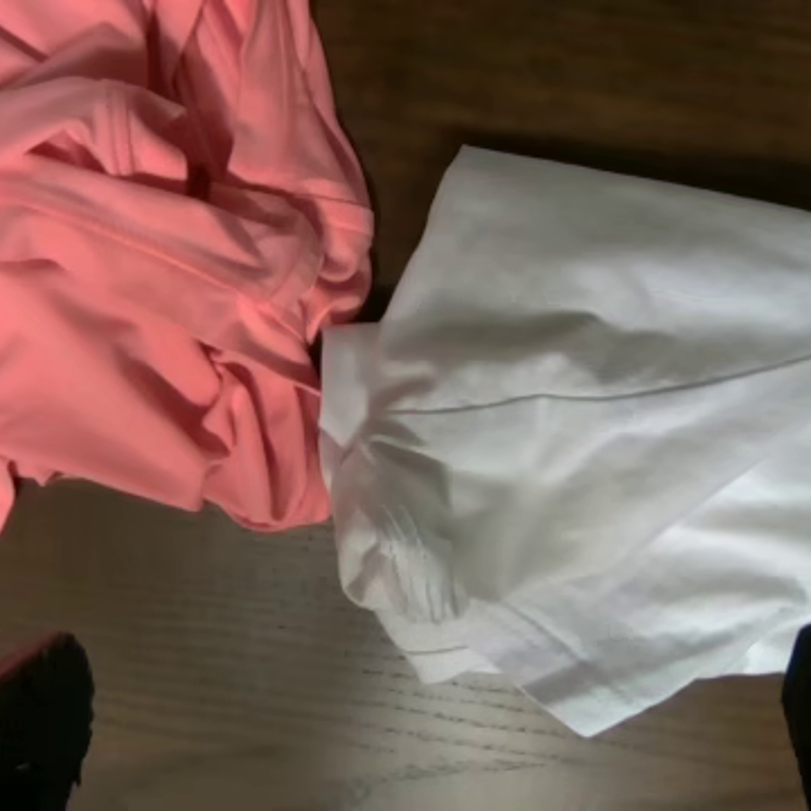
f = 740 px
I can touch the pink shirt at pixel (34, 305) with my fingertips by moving 113 millimetres to the left, 5 millimetres up and 134 millimetres forward.
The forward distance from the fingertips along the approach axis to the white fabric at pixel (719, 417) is 129 millimetres.
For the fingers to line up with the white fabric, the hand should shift 92 millimetres to the right.
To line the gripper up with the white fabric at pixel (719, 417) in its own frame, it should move 92 millimetres to the right and 29 millimetres down.
